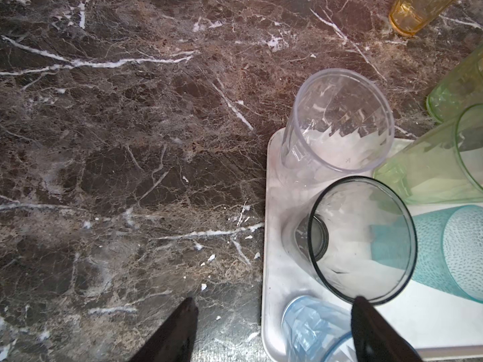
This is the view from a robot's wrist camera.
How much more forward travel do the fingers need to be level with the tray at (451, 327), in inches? Around 4.9 in to go.
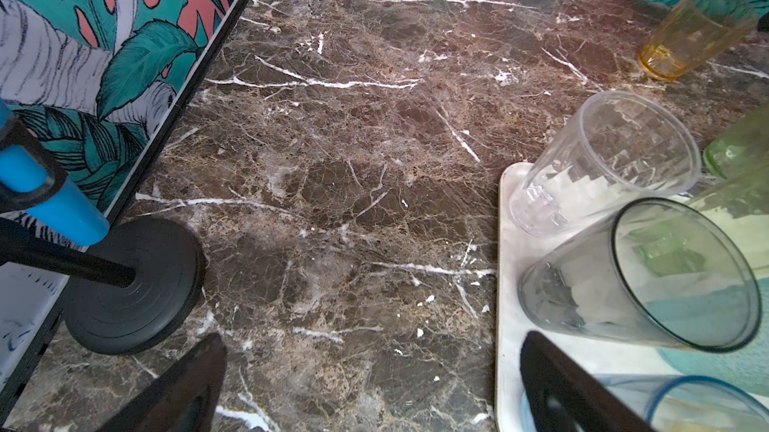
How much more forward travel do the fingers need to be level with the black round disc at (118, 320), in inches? Around 4.6 in to go.
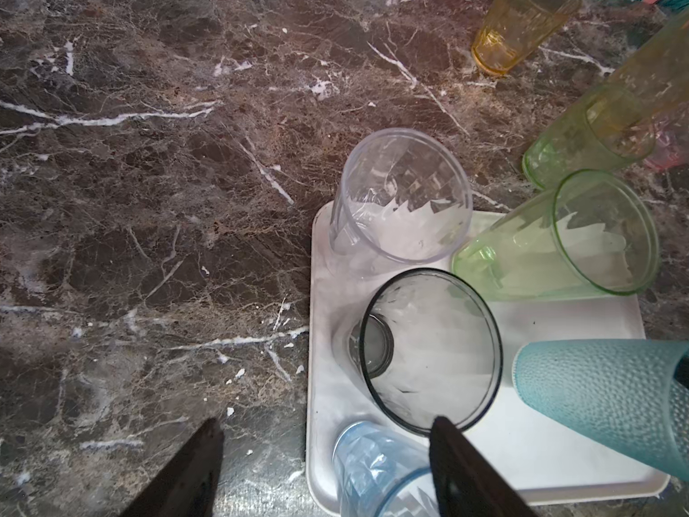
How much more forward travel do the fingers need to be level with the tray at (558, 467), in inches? Around 4.8 in to go.
